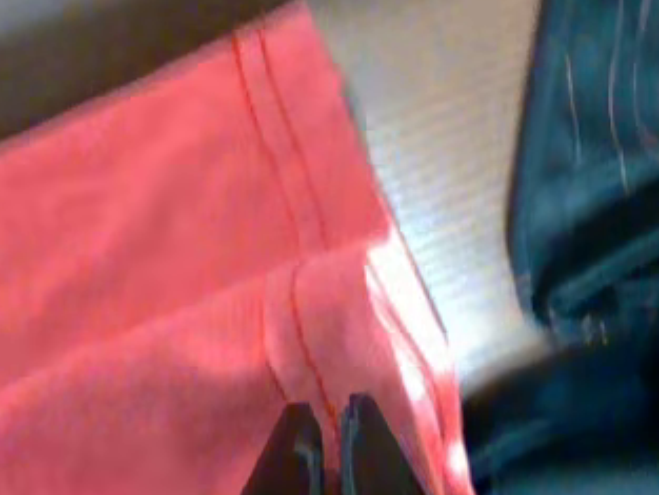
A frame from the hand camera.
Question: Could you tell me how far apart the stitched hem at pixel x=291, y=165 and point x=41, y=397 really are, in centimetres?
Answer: About 8.7 cm.

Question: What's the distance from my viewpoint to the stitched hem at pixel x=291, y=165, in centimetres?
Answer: Somewhere near 16.8 cm.

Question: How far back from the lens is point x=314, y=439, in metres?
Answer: 0.082 m, roughly.

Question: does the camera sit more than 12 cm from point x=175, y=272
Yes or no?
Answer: Yes.

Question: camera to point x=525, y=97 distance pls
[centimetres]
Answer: Close to 18.4 cm.

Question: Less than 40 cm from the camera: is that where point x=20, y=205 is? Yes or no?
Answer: Yes.

